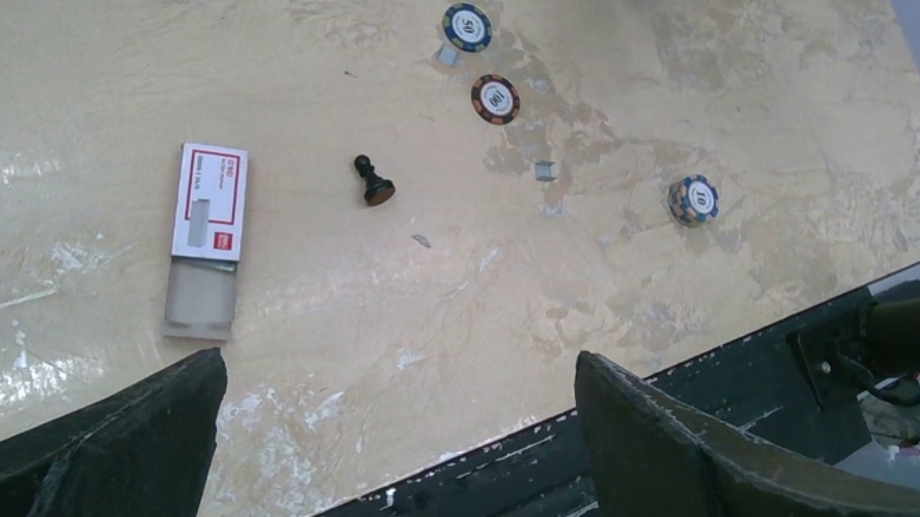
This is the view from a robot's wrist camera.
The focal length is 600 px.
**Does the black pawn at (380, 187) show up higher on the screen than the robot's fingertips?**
Yes

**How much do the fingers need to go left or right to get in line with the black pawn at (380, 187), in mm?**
Left: 24 mm

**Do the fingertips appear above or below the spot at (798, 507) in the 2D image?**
Above

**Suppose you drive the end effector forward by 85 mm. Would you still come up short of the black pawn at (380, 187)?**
Yes

